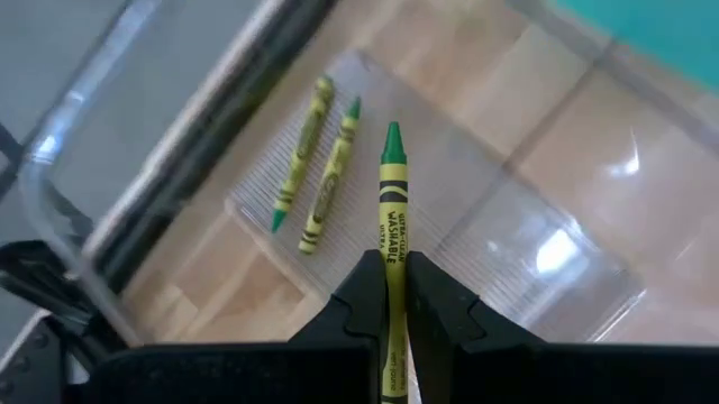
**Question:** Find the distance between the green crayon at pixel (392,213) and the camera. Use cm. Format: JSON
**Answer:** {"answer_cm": 9.8}

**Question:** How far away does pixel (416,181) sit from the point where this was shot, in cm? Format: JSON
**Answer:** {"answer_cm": 20.3}

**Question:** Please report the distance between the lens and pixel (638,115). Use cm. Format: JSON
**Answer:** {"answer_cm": 18.2}

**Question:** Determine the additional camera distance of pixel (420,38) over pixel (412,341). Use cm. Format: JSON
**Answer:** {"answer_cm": 12.1}

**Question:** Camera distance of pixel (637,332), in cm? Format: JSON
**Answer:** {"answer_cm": 17.9}

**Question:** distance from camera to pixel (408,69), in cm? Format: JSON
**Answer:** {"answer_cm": 20.6}

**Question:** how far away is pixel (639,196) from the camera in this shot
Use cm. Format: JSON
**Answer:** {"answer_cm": 18.0}

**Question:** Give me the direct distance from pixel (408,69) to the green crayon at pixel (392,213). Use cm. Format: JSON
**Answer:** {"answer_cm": 13.5}

